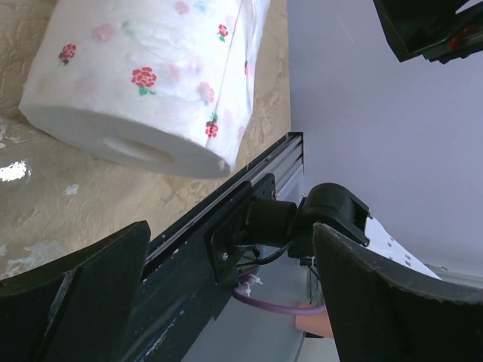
fingers to the roll at 143,84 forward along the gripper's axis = 2.7 centimetres
the roll at 143,84 lateral offset from jaws = 3.3 centimetres to the left
